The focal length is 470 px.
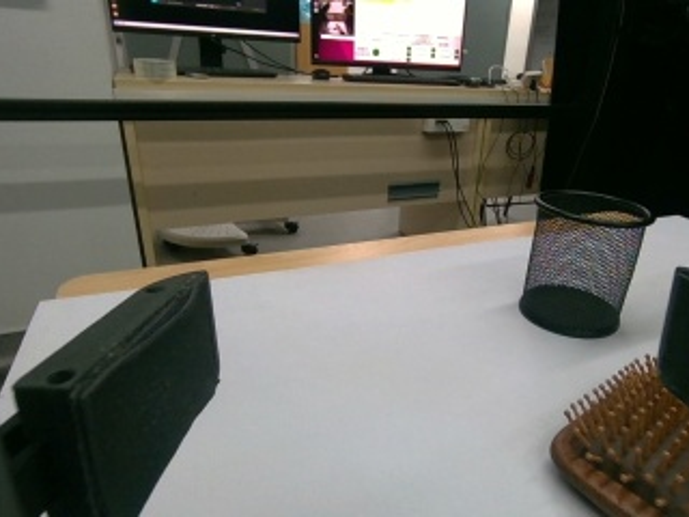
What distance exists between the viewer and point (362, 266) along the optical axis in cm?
48.1

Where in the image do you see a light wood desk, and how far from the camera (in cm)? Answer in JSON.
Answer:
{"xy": [319, 151], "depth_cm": 151.9}

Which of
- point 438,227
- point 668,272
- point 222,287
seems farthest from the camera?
point 438,227

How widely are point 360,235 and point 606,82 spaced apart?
4.105ft

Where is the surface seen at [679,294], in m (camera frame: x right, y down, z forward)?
(0.061, 0.007, 0.080)

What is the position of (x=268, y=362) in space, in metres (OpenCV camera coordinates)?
(-0.052, 0.072, 0.327)

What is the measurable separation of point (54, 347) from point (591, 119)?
5.009ft

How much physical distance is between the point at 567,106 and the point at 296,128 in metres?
0.84

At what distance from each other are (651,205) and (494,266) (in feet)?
4.41

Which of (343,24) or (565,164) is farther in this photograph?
(343,24)

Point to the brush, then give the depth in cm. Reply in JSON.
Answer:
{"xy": [653, 446], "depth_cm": 21.0}

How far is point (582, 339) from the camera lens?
352 mm

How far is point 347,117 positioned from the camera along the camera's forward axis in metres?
1.17

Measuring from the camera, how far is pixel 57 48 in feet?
3.87

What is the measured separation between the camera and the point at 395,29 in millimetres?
1751

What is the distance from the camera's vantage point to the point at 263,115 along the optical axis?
1.11 meters

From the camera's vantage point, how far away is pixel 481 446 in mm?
252

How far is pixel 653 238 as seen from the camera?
572 mm

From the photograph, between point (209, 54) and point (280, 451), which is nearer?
point (280, 451)
